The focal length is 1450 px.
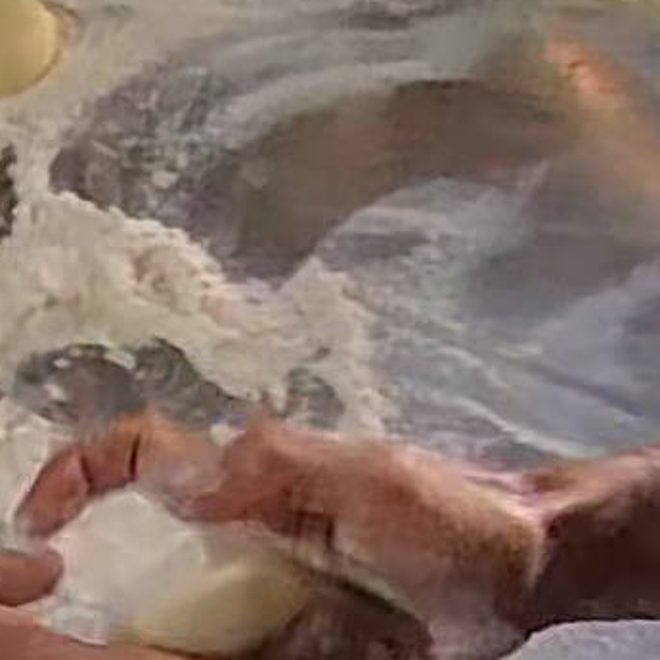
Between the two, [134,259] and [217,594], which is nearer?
[217,594]

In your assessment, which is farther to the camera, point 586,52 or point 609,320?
point 586,52

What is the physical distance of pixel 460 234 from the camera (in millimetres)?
633

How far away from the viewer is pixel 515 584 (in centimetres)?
38.3

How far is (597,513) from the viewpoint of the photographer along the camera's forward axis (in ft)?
1.298

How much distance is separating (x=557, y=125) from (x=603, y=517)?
0.303 meters

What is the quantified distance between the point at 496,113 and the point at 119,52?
17.4cm

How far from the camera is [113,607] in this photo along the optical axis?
517 millimetres

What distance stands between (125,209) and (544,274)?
0.595ft

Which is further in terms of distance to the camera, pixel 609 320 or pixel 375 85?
pixel 375 85

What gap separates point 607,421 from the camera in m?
0.577

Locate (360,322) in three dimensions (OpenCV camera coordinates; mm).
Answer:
(13, -3, 605)

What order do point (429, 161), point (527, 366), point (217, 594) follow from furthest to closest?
point (429, 161) > point (527, 366) > point (217, 594)

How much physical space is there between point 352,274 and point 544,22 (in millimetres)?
168

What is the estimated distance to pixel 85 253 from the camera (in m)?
0.610

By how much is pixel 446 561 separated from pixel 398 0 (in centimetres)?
40.6

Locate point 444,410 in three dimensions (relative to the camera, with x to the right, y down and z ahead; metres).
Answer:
(0.046, 0.032, 0.582)

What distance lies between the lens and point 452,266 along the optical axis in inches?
24.52

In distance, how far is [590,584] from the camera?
1.344 ft

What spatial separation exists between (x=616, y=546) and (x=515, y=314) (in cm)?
21.3

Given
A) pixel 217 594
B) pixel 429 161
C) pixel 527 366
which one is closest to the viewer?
pixel 217 594

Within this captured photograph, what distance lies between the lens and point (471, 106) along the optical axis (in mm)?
673

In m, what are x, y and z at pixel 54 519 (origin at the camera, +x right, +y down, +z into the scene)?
(-0.071, 0.049, 0.372)
